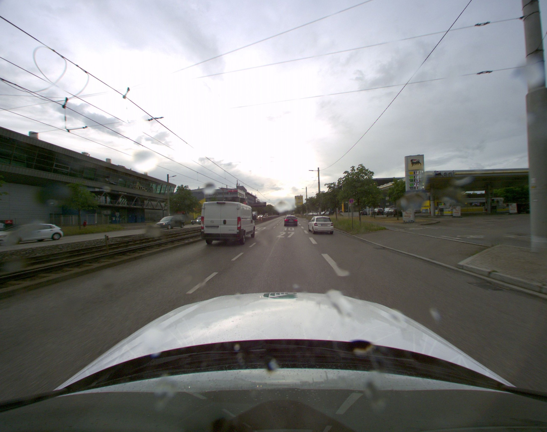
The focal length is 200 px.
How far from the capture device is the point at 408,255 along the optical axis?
25.7 ft

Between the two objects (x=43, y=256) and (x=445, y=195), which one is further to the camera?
(x=445, y=195)

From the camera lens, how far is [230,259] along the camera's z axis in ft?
23.3

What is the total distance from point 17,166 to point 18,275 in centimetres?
4594

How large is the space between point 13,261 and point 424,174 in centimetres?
3502

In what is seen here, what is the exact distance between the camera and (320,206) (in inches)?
1709

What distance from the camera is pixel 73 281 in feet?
15.9

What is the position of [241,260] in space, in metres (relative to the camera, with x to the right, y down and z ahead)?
(-1.22, 1.55, 7.01)

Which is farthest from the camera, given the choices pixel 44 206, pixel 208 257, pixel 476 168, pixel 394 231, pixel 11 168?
pixel 44 206

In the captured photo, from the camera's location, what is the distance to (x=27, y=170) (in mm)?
34862

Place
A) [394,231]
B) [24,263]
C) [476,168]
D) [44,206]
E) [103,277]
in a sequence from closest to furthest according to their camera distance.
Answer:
[103,277]
[24,263]
[394,231]
[476,168]
[44,206]

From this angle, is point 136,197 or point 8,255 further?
point 136,197

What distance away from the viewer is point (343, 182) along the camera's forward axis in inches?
737

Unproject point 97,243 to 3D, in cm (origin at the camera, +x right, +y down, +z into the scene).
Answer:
(-1124, 174, 1278)

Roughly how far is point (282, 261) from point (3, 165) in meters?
50.0

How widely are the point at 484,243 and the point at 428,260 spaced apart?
4214 millimetres

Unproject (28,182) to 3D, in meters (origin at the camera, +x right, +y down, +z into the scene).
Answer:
(-45.09, -5.80, 37.13)

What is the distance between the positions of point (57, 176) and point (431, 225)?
60.9 m

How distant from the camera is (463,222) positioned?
761 inches

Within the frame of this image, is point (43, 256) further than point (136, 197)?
No

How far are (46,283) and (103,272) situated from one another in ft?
3.74

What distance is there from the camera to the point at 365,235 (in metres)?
14.6

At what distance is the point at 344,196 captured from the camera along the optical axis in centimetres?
1894
